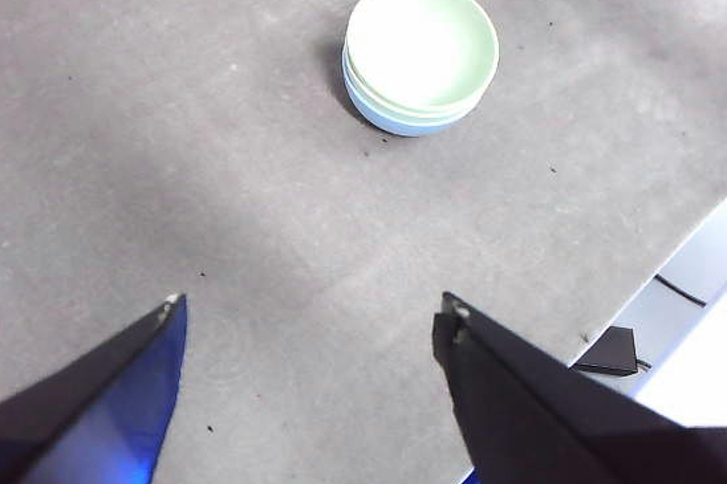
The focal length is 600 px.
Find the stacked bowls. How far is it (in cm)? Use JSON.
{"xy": [421, 55], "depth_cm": 62.1}
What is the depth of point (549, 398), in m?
0.09
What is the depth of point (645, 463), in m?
0.07
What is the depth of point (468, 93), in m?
0.58
